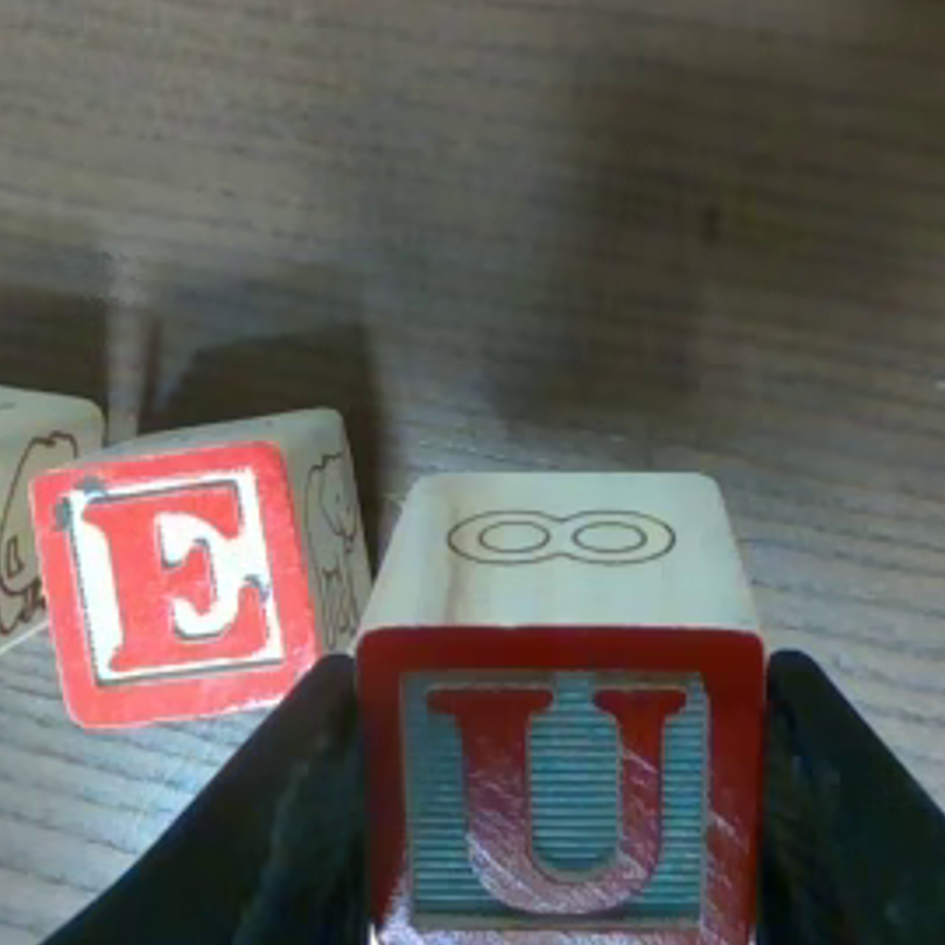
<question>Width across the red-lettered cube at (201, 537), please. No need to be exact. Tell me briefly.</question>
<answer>I'd estimate 4 centimeters.</answer>
